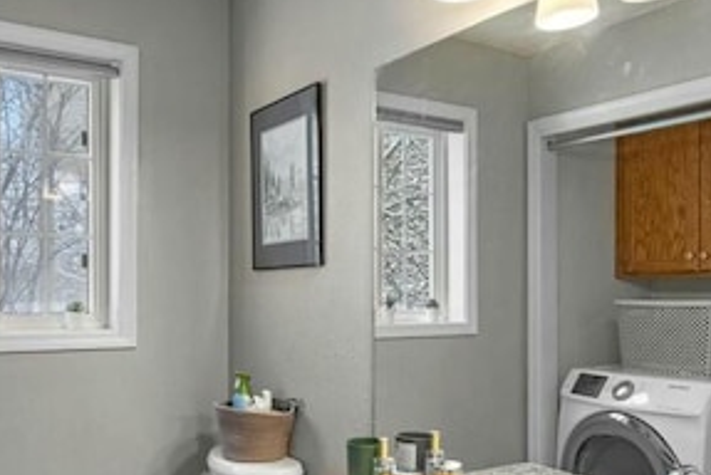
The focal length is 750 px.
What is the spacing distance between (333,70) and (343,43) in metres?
0.08

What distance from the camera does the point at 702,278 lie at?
120 cm

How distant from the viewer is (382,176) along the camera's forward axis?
75.5 inches

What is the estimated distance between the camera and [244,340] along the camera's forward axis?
2.51 meters

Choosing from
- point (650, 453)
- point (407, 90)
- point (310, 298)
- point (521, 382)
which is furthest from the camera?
point (310, 298)

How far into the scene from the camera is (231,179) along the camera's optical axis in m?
2.63

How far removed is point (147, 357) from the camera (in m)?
2.42

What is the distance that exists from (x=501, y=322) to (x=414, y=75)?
64cm

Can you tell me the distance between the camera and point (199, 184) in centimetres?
258

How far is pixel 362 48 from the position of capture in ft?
6.60

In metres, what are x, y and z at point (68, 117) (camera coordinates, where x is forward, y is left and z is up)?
(2.46, 0.94, 0.38)

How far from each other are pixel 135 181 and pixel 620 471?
173 centimetres

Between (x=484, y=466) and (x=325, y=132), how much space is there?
40.5 inches

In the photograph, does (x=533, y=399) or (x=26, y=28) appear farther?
(x=26, y=28)

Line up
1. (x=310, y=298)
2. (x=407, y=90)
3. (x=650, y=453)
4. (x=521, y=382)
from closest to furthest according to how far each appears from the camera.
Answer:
(x=650, y=453) → (x=521, y=382) → (x=407, y=90) → (x=310, y=298)

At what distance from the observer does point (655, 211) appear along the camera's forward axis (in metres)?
1.28

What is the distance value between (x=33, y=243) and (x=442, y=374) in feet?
4.63

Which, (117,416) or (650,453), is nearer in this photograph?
(650,453)

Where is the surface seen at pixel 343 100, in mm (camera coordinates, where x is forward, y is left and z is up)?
(2078, 36, 364)

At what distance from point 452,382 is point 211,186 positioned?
49.6 inches

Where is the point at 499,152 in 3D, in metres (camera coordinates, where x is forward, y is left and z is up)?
(1.60, -0.30, 0.17)

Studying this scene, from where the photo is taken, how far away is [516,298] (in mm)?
1538
